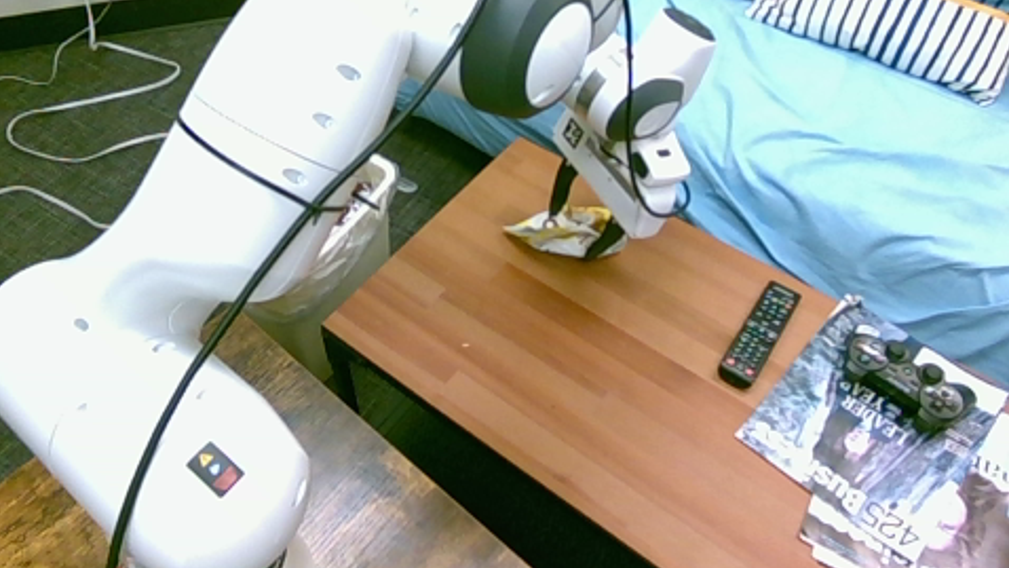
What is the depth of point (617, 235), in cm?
105.2
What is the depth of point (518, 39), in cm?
47.3
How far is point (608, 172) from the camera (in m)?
1.022
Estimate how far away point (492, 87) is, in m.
0.490
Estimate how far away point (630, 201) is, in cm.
99.5
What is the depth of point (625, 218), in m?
1.004
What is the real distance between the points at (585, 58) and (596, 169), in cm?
55.3
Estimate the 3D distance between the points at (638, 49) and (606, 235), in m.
0.273
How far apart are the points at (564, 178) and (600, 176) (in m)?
0.082
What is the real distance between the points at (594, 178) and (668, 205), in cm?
10.8
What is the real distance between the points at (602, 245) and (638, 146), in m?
0.165
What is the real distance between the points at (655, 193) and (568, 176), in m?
0.164
